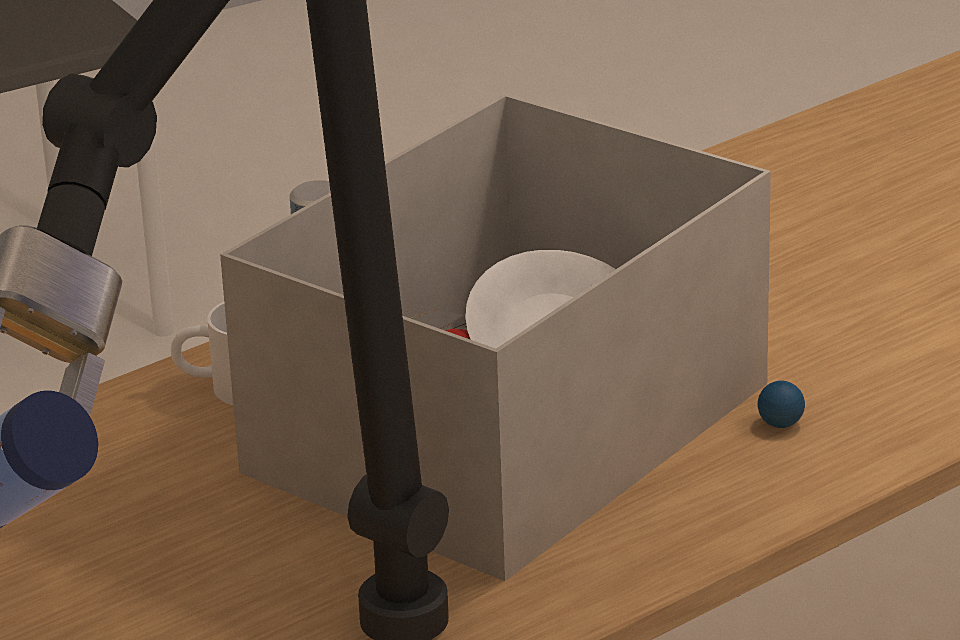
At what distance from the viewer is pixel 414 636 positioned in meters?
2.310

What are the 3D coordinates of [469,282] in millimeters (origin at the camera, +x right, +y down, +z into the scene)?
(-10, -36, 2761)

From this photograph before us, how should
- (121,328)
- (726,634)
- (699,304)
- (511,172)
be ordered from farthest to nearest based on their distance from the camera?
(121,328)
(726,634)
(511,172)
(699,304)

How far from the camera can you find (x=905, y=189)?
3014mm

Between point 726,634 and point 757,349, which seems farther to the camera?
point 726,634

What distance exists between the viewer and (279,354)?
246.1cm

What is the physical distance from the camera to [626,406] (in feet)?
8.121

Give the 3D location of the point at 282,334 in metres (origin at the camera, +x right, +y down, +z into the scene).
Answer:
(-0.169, 0.012, 2.447)

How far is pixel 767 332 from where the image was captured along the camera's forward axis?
2641 millimetres

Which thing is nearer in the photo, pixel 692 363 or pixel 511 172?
pixel 692 363

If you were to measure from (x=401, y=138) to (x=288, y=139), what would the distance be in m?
0.184

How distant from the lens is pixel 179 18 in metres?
2.004

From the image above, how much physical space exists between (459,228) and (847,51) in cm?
229.7

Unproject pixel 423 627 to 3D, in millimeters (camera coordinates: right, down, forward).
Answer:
(-46, 248, 2310)

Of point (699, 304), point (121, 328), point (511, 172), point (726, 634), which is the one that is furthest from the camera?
point (121, 328)

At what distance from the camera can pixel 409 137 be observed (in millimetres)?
4652

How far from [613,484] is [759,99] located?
91.46 inches

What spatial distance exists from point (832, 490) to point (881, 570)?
103.7 centimetres

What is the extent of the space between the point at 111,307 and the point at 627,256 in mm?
838

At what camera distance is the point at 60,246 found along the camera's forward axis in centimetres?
195.7

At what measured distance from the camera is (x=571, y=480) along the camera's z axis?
243.6 cm

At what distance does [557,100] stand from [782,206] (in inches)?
70.74

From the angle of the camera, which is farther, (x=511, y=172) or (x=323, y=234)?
(x=511, y=172)
